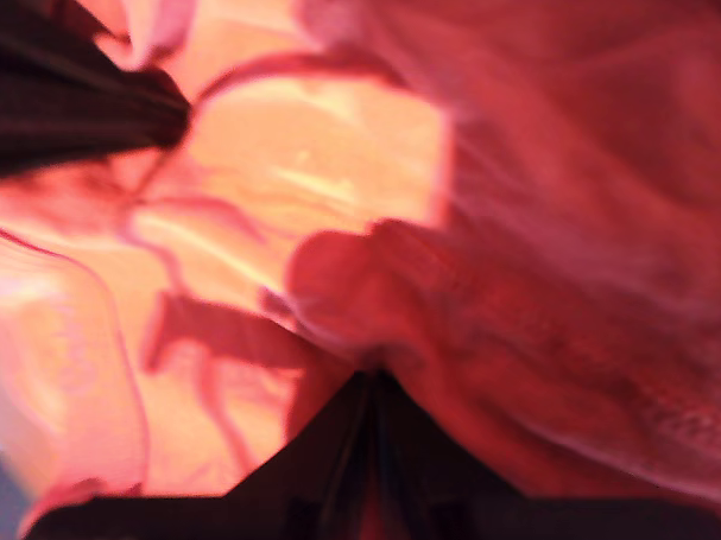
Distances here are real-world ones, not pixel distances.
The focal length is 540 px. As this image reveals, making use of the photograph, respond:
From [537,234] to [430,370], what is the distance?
0.037 meters

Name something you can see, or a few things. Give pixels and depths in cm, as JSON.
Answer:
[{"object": "underwear", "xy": [568, 226], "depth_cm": 9.9}]

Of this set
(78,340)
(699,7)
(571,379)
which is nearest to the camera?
(699,7)

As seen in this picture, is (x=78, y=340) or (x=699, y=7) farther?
(x=78, y=340)

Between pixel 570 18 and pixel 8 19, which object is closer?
pixel 570 18

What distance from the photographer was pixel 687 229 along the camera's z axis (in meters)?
0.092

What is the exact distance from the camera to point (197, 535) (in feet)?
0.174

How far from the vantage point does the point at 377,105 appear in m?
0.110

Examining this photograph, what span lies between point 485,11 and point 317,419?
0.081 m

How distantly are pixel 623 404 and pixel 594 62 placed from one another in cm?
6.3

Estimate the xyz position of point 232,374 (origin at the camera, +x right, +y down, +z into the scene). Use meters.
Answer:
(-0.035, 0.028, 0.146)

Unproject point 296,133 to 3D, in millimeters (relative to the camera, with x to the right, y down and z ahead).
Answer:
(-14, -31, 121)

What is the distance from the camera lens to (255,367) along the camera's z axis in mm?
142

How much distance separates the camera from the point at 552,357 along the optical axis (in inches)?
4.19

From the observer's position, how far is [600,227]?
0.317 ft

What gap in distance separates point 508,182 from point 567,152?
0.037ft

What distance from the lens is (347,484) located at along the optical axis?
0.095 meters

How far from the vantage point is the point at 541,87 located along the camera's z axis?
97 mm
